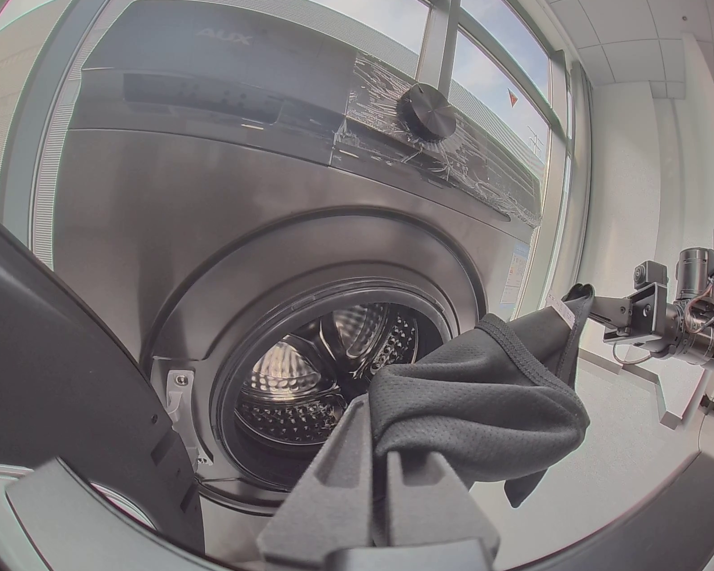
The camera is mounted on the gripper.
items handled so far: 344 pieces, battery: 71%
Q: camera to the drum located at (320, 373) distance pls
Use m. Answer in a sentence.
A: I'd say 0.594 m.
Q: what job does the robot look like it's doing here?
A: it seems to be loading or unloading laundry at a washing machine.
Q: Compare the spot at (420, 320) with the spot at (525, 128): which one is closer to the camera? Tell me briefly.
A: The spot at (420, 320), it seems.
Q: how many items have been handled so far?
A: 344 pieces
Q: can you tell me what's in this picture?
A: a gripper holds a piece of dark fabric in front of an open front-loading washing machine near some windows, with another robot arm at the right.
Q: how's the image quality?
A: bright and fairly clear, with strong fisheye distortion
